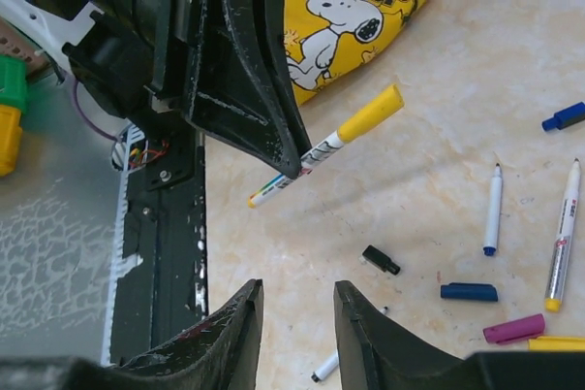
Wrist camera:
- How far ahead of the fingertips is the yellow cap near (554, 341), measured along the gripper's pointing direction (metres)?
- About 0.030 metres
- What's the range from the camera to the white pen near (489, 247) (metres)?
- About 0.303 metres
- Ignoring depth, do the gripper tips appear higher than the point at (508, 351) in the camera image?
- Yes
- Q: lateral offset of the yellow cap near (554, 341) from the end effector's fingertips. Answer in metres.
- Right: 0.174 metres
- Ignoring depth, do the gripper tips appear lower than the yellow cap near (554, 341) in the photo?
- No
